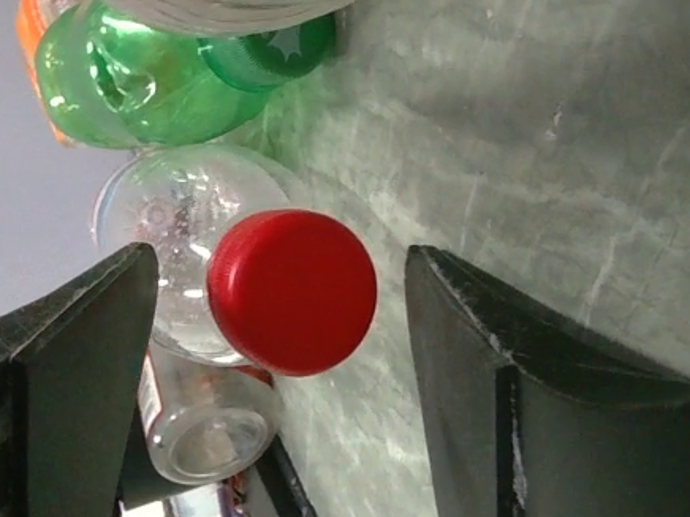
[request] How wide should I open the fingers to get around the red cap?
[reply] My estimate is 3.2 cm.
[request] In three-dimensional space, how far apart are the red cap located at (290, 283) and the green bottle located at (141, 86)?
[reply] roughly 9.8 cm
